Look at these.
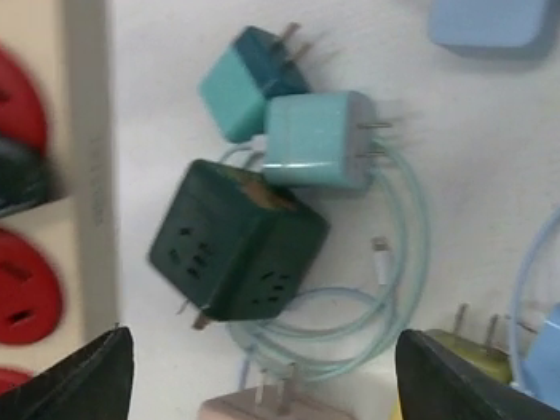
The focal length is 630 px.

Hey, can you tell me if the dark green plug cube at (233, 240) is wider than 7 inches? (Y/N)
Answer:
N
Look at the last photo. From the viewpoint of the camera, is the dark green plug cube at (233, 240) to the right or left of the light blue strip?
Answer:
left
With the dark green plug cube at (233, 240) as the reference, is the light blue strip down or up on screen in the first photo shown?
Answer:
up
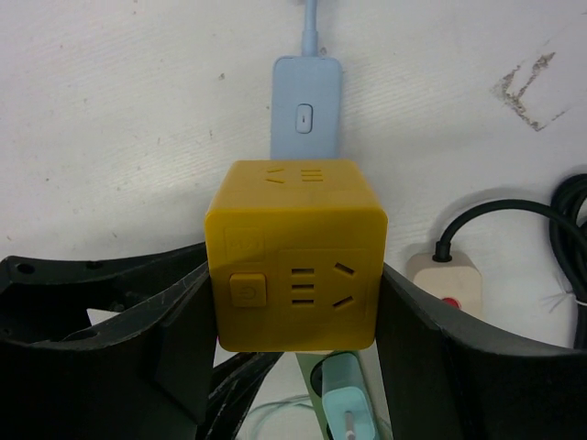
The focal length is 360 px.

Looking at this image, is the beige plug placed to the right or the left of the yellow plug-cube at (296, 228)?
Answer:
right
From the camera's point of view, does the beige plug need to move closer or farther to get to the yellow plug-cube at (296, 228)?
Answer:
closer
